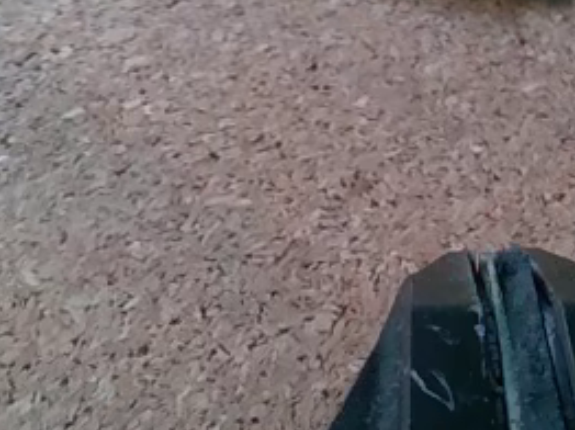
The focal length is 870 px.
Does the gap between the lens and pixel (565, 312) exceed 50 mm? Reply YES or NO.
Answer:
YES
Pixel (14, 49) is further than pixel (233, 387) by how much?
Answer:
approx. 41 mm
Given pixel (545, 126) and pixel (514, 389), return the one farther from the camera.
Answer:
pixel (545, 126)
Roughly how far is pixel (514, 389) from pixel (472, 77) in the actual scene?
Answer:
approx. 72 mm
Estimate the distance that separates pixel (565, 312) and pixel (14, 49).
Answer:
approx. 104 mm
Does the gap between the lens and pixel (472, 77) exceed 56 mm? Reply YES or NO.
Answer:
YES
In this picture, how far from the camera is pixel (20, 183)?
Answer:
approx. 129 mm
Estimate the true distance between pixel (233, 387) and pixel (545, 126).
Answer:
approx. 58 mm
